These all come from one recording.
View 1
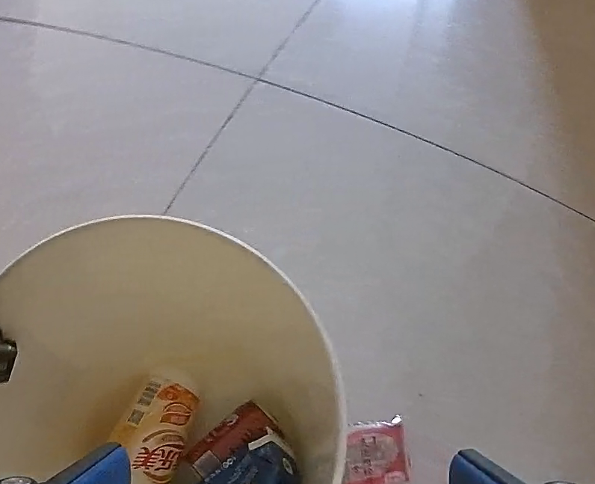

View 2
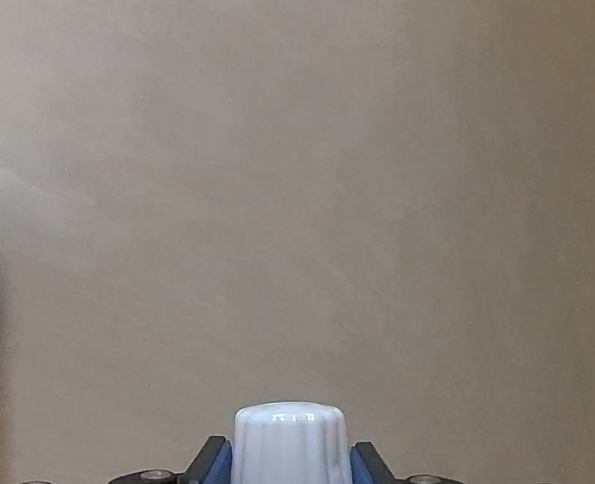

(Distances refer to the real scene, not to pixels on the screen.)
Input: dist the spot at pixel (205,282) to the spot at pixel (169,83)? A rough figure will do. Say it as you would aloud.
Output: thirteen centimetres
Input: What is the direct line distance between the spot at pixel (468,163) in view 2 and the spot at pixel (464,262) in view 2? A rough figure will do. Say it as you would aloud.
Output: six centimetres
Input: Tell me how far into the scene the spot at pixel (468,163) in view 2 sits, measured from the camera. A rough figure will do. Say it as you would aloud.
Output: thirty-one centimetres
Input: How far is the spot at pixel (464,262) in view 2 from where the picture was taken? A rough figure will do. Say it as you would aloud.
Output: thirty centimetres
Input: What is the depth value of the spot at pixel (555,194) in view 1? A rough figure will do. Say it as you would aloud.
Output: sixty-four centimetres
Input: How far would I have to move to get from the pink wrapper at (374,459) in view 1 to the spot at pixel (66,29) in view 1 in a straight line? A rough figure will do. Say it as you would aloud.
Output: seventy-five centimetres
